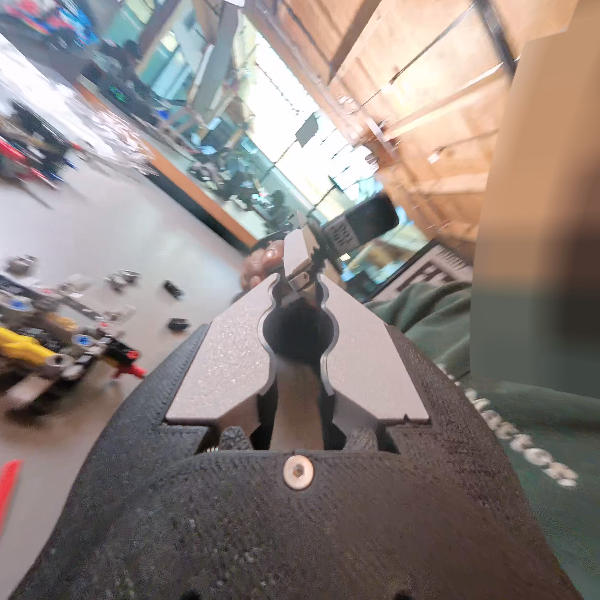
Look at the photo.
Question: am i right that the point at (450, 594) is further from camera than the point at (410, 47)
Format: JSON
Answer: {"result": false}

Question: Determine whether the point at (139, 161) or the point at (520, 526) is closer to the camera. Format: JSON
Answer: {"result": "point at (520, 526)"}

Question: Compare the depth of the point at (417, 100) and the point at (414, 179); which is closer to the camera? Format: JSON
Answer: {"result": "point at (417, 100)"}

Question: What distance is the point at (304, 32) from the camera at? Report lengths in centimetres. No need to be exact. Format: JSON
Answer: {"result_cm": 409}

